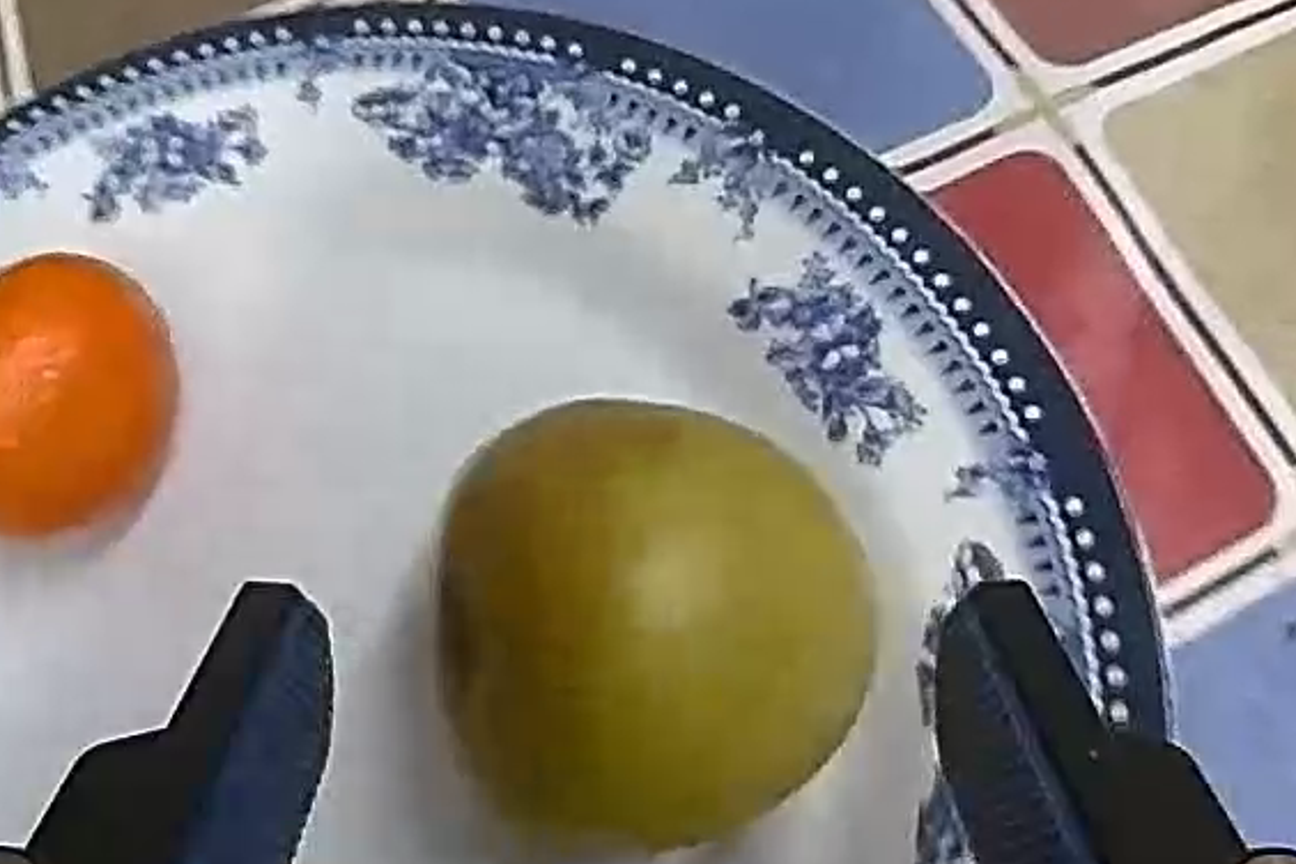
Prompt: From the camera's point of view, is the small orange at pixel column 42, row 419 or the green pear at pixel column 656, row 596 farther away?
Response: the small orange

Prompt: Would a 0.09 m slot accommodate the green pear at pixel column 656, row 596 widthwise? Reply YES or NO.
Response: YES

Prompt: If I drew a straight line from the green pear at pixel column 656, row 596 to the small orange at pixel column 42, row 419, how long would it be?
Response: 84 mm

